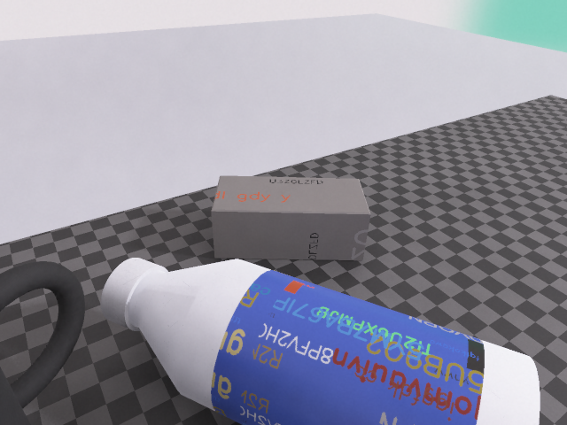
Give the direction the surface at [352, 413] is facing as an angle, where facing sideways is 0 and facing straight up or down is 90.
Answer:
35°.
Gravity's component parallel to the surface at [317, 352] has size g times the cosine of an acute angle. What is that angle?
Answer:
62°.
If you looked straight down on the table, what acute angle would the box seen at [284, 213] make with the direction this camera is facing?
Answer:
88°.
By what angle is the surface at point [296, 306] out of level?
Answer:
3°.
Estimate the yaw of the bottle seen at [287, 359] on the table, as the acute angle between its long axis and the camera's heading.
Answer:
66°.
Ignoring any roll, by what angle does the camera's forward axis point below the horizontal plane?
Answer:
33°.
